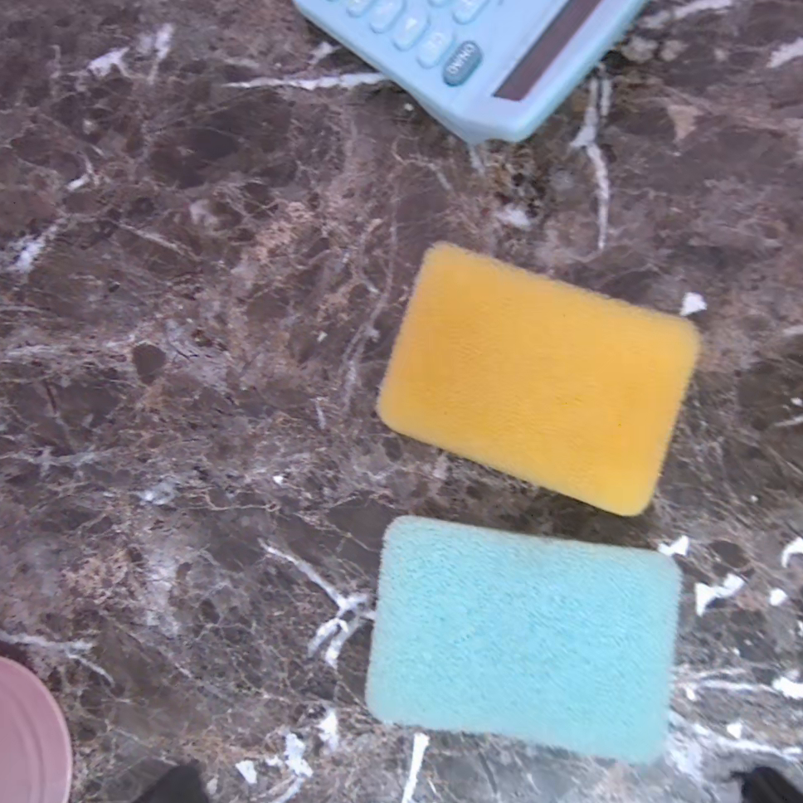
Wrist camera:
If a loop walks image rows from top to bottom, which of the teal sponge at column 524, row 639 or the calculator does it hit last?
the teal sponge
Suppose the wrist-camera picture is spun 180 degrees. Of the teal sponge at column 524, row 639 or the calculator, which ends up closer to the image's top?
the teal sponge
